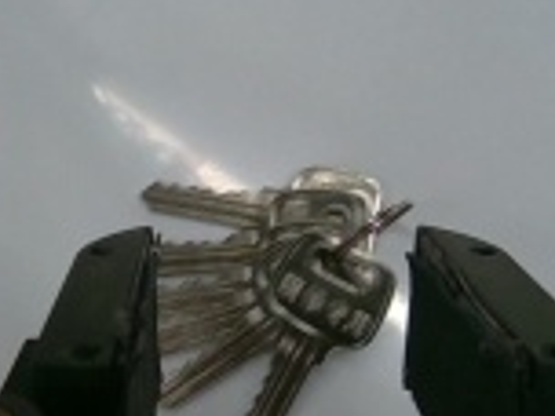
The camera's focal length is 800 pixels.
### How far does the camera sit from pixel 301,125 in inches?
7.3 inches

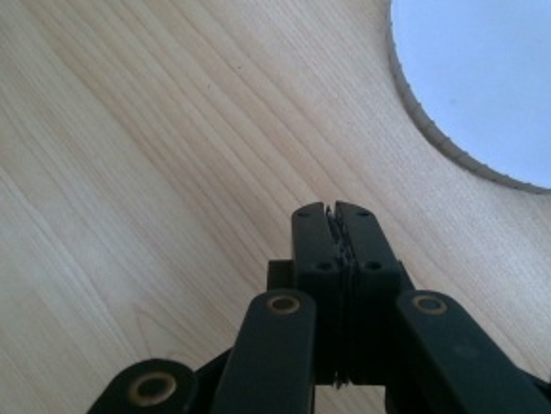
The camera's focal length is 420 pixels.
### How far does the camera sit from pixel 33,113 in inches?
9.2 inches

